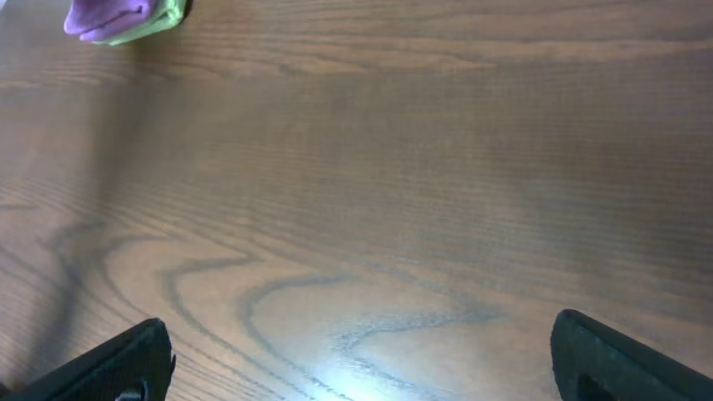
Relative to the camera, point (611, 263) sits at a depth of 0.230 m.
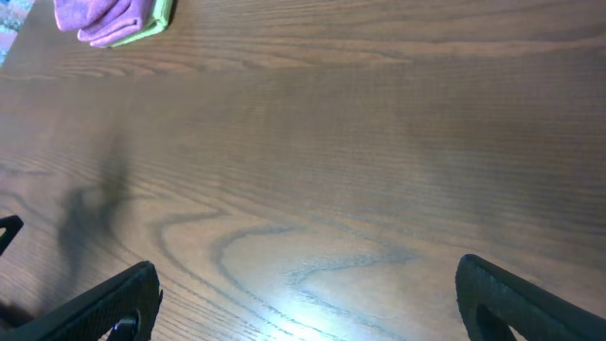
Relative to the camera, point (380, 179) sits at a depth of 0.274 m.
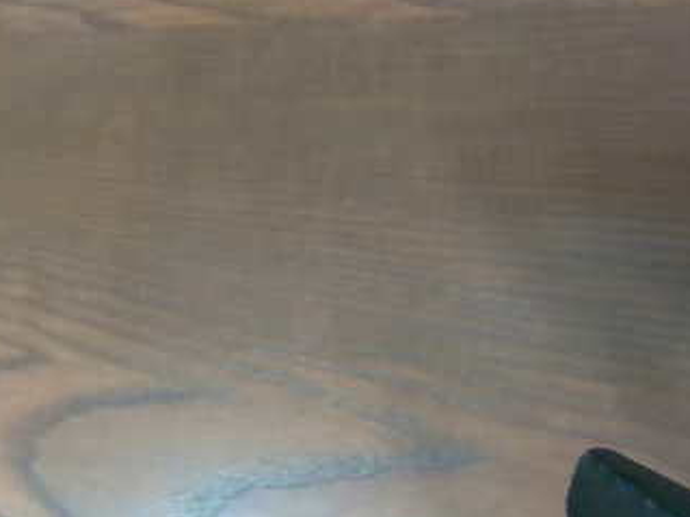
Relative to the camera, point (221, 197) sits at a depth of 0.314 m.
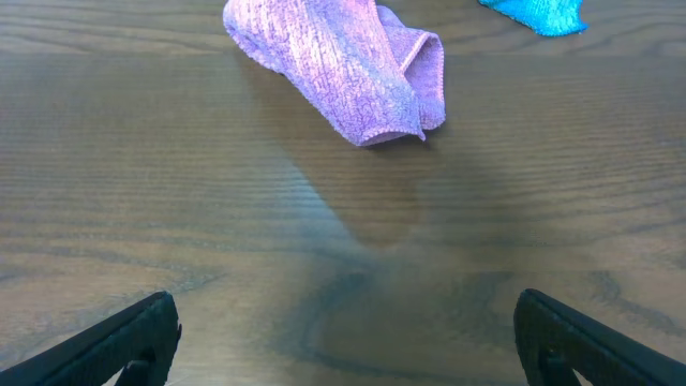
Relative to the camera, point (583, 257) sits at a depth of 0.195 m.
